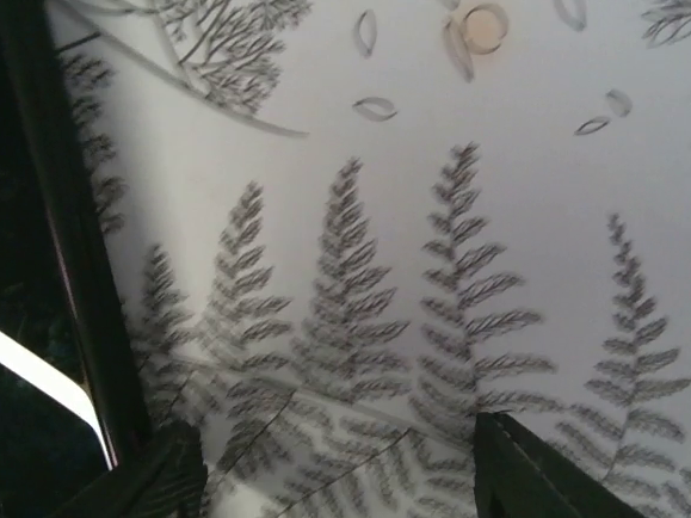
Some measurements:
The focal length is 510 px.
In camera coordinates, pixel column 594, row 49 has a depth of 85mm.
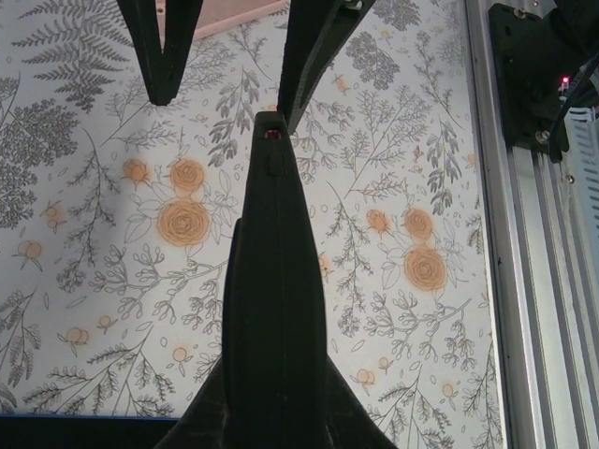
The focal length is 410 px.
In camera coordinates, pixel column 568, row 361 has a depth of 357mm.
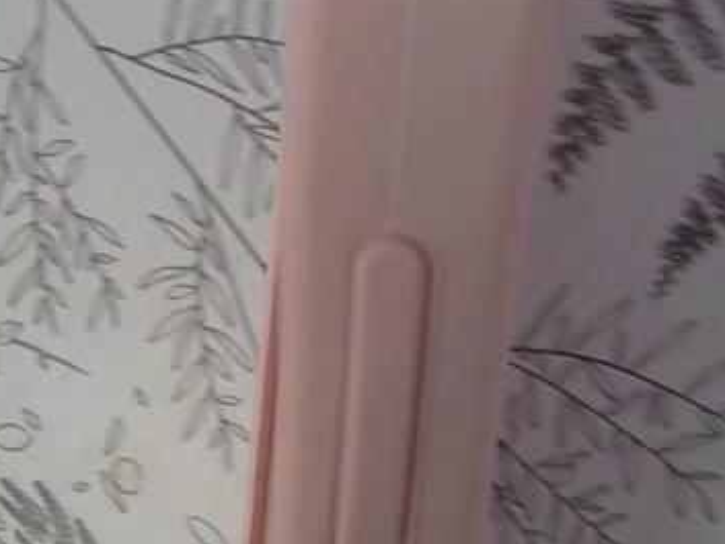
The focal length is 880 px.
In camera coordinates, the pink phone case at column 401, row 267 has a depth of 47mm.
